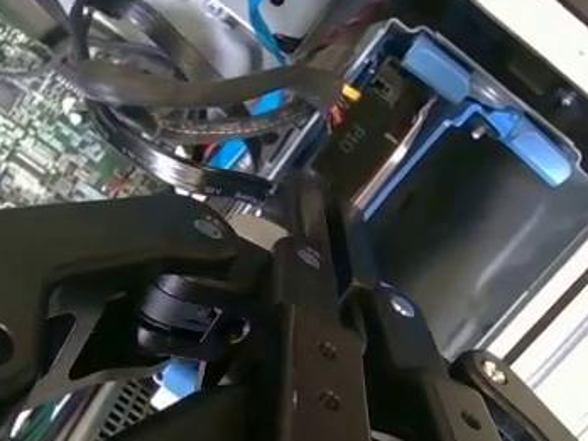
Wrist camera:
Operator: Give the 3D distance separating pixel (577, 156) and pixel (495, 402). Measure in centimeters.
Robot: 8.0 cm
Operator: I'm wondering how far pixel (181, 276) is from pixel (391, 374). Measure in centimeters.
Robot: 3.6 cm
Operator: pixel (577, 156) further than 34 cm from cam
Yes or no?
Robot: no
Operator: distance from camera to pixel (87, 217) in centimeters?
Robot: 10.1 cm
